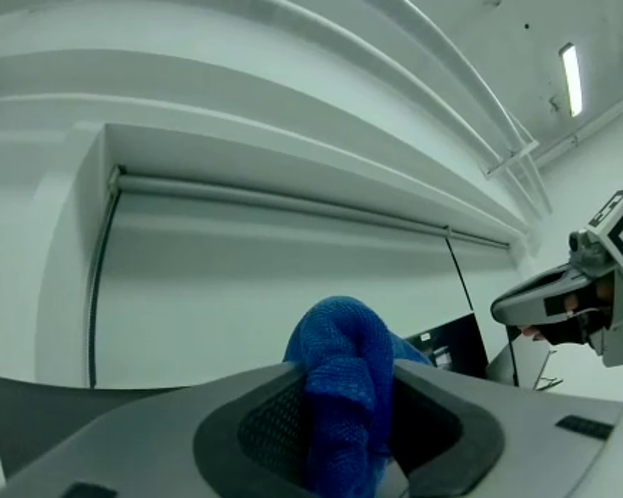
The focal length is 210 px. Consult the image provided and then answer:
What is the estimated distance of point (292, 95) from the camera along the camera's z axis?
657 mm

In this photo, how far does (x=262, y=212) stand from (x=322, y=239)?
0.252m

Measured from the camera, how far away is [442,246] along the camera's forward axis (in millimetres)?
1287

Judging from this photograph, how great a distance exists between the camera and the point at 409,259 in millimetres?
1058

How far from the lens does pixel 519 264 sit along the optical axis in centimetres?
202.3

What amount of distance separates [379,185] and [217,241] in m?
0.661

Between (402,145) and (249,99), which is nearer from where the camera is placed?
(249,99)

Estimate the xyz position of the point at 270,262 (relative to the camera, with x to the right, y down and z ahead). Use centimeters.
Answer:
(-13.5, 4.5, 71.2)

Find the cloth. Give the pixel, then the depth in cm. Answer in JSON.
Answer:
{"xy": [340, 368], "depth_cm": 7.8}

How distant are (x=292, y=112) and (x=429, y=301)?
106.5 centimetres

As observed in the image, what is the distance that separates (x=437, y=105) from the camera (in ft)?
2.377

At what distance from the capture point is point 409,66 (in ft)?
2.131

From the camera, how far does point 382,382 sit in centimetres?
8.1

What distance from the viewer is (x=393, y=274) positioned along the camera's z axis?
3.136ft

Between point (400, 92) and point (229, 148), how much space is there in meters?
0.654

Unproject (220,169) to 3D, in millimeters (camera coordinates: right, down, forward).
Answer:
(-299, -257, 669)

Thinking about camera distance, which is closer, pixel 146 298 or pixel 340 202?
pixel 146 298

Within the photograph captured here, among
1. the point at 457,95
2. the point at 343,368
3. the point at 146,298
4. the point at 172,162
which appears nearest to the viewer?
the point at 343,368
